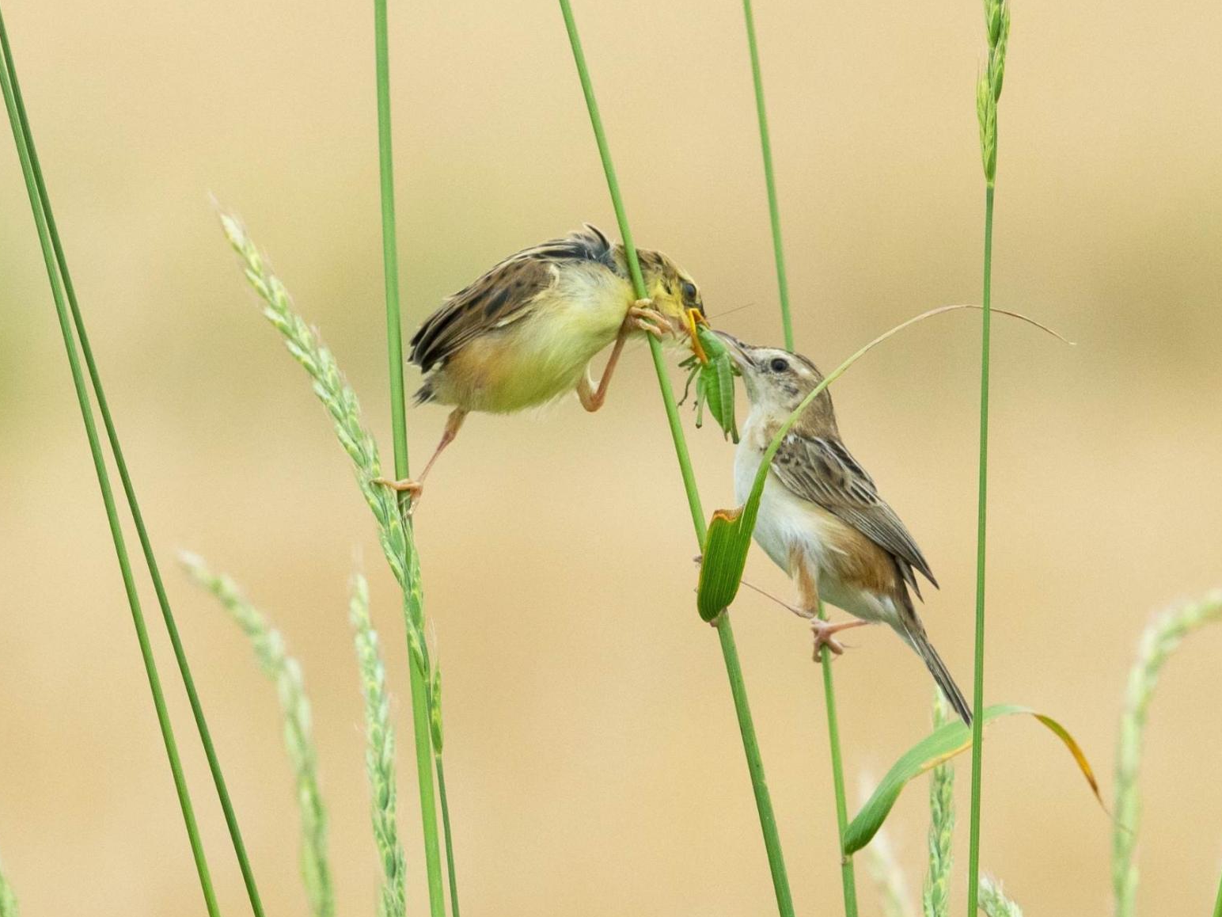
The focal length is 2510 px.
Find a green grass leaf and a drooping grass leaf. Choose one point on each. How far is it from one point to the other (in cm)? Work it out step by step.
Green grass leaf: pixel (932, 757), depth ≈ 63.2 cm
Drooping grass leaf: pixel (745, 518), depth ≈ 61.7 cm
Offset across the image ≈ 7.7 cm
Depth offset = 63.2 − 61.7 = 1.5 cm
Straight-line distance = √(offset across the image² + depth offset²) = √(7.7² + 1.5²) = 7.8 cm
